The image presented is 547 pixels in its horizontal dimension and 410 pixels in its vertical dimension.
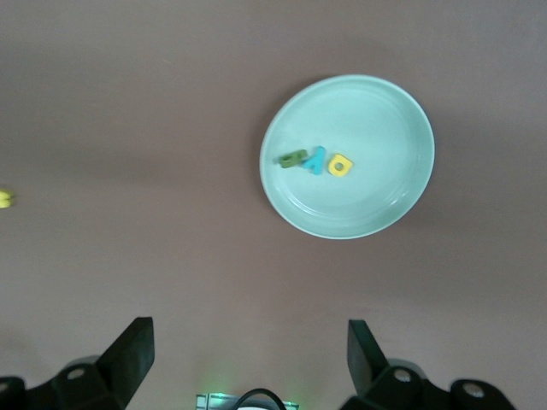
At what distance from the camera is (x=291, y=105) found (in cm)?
35.5

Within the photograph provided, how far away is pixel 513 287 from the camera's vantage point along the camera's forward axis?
492 millimetres

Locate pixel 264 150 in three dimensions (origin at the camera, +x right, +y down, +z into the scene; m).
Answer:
(-0.013, -0.063, 0.376)

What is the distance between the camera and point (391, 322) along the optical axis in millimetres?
530

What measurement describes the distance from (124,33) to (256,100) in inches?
6.11

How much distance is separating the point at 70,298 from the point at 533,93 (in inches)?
27.22

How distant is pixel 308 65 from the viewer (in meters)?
0.36

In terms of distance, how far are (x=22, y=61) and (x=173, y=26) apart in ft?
0.57

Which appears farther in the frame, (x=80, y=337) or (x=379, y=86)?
(x=80, y=337)

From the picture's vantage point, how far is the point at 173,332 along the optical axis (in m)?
0.55

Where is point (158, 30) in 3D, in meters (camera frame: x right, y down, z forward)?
(-0.123, -0.186, 0.345)

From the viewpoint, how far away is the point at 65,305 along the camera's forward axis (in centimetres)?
52.9

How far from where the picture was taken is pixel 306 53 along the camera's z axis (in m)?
0.35

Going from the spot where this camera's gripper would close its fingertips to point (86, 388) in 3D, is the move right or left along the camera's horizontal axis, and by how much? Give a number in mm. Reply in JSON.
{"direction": "left", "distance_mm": 46}

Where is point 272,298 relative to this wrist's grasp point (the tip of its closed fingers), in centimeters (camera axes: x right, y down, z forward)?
(0.5, 8.3, 34.8)

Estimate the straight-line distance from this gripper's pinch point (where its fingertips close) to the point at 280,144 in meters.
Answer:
0.26

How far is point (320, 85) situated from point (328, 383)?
52.4cm

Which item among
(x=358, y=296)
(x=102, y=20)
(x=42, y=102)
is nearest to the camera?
(x=102, y=20)

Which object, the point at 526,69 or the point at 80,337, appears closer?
the point at 526,69

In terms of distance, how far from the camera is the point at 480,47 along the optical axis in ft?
1.14

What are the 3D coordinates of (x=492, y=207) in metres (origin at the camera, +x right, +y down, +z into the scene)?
(0.287, 0.002, 0.433)

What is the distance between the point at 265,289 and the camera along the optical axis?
50.4cm

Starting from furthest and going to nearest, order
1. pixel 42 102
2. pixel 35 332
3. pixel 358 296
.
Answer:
pixel 35 332
pixel 358 296
pixel 42 102

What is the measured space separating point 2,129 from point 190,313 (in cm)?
35.4

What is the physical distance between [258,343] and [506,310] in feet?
1.31

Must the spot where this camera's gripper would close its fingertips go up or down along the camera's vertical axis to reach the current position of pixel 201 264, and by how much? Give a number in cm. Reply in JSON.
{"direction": "down", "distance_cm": 2.5}

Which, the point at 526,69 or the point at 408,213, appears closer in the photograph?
the point at 526,69
